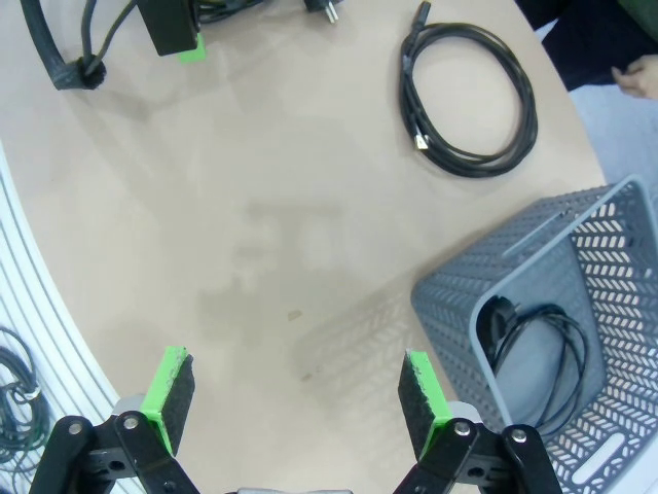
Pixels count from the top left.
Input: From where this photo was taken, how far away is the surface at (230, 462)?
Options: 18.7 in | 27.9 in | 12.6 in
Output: 12.6 in
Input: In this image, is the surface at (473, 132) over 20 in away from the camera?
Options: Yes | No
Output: No
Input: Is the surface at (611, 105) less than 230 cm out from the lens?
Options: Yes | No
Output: Yes
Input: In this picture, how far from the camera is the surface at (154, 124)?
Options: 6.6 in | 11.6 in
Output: 11.6 in
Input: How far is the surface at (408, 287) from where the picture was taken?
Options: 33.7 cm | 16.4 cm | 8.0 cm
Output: 33.7 cm
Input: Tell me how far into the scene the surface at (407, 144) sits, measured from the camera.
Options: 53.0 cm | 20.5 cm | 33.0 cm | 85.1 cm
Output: 33.0 cm
